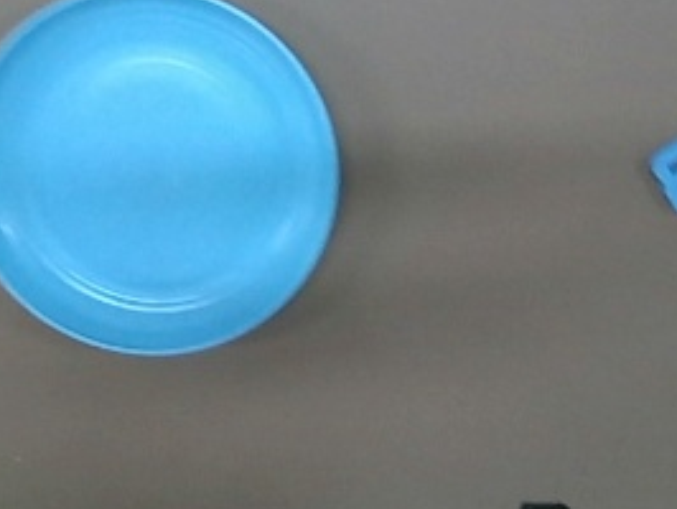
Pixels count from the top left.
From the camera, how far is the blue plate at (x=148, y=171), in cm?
52.9 centimetres.

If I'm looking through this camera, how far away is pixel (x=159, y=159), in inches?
20.8 inches.

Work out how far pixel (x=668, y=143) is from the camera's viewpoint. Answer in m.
0.540 metres.

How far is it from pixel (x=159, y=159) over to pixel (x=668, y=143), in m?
0.276 metres.

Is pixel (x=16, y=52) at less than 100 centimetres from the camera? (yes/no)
Yes.

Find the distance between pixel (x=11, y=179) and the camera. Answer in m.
0.521 metres.

